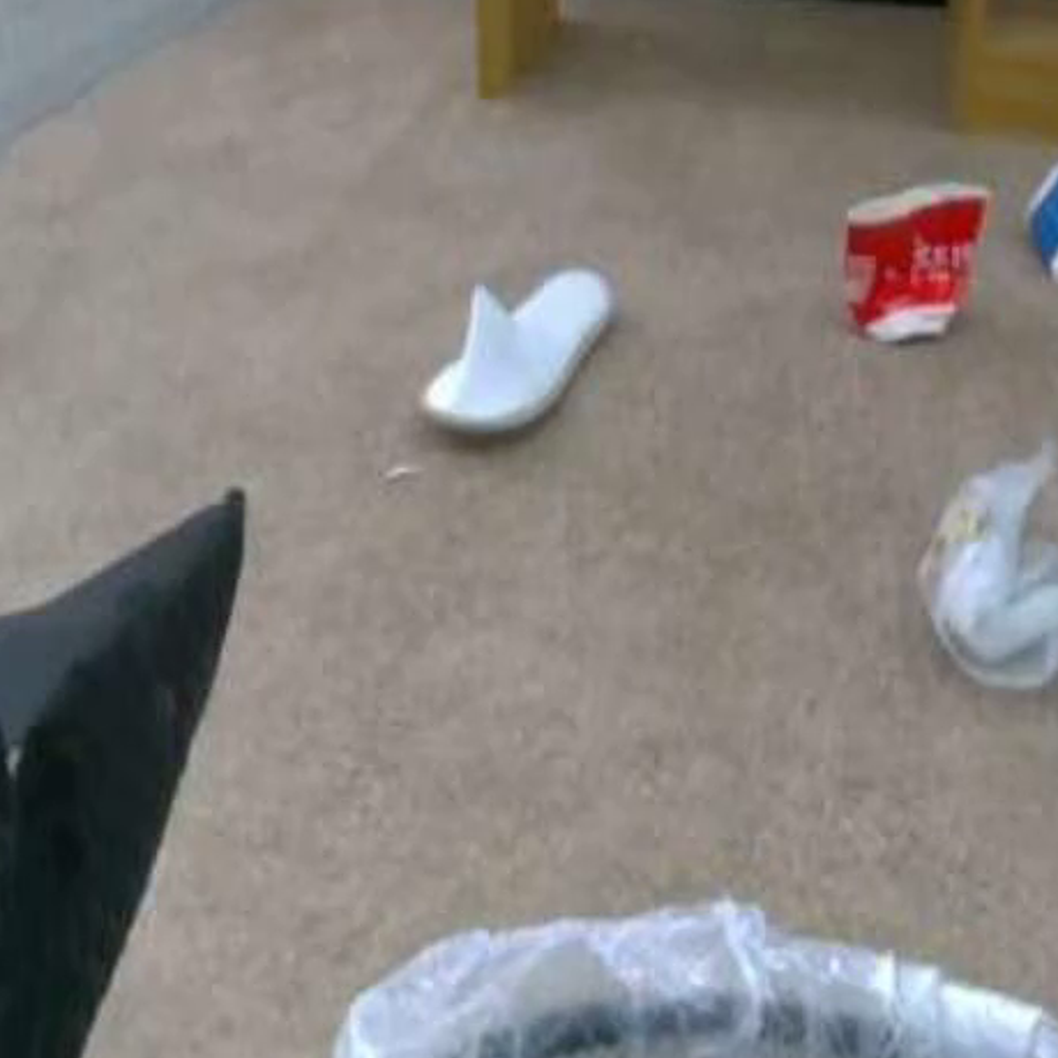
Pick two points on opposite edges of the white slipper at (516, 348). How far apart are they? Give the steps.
Physical span ≈ 9.4 cm
Opposite edges: (467, 325), (571, 374)
Span in the image = √((571 − 467)² + (374 − 325)²) = 115 px
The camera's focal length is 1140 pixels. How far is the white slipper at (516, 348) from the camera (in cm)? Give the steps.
Distance = focal length × physical span ÷ span in the image = 1140 × 9.4 ÷ 115 = 93.2 cm
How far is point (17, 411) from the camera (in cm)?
96.7
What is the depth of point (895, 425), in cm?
97.0
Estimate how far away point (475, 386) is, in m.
0.936
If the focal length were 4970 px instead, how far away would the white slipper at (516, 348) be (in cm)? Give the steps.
Distance = focal length × physical span ÷ span in the image = 4970 × 9.4 ÷ 115 = 406.2 cm
